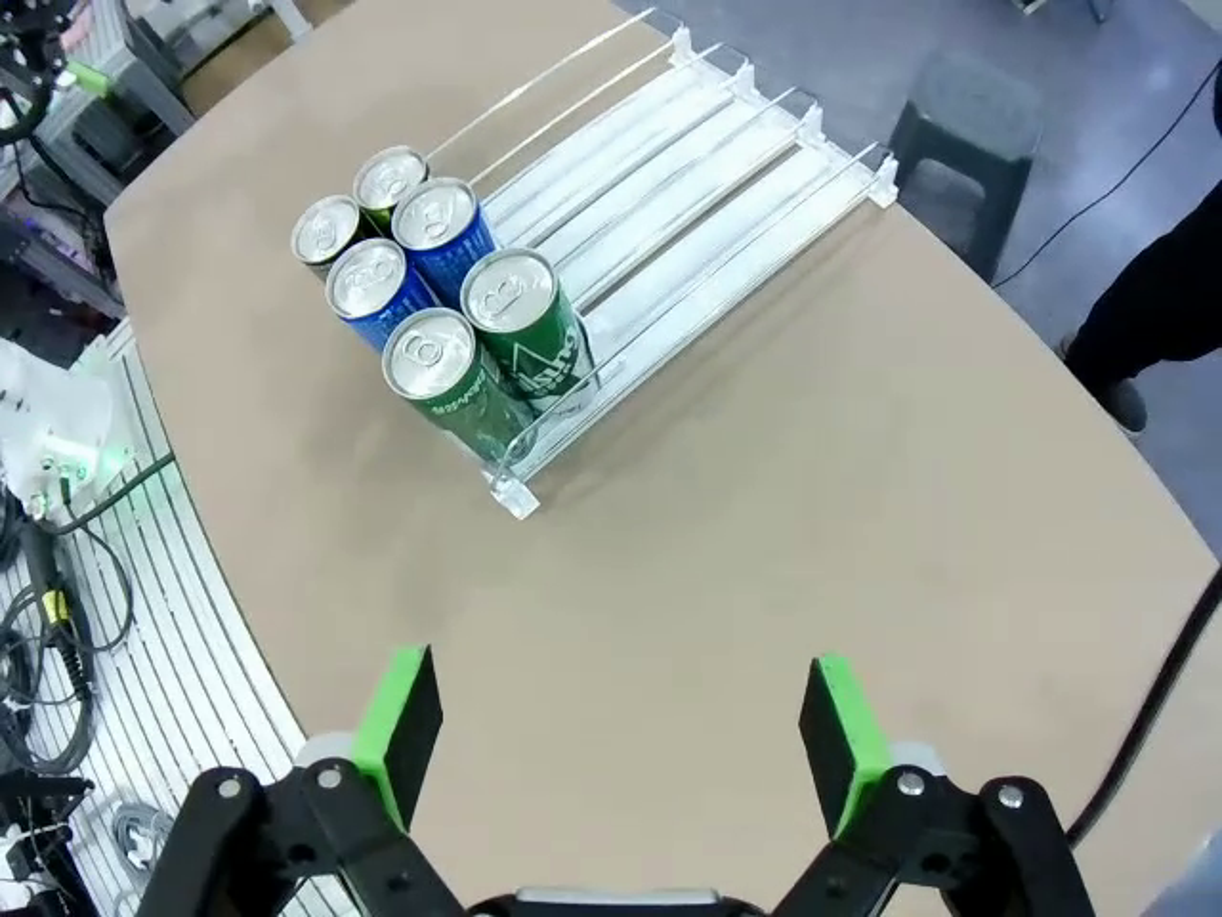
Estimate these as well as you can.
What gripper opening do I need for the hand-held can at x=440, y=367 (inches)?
2 in

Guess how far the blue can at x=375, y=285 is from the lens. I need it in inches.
14 in

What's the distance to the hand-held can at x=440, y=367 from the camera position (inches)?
13 in

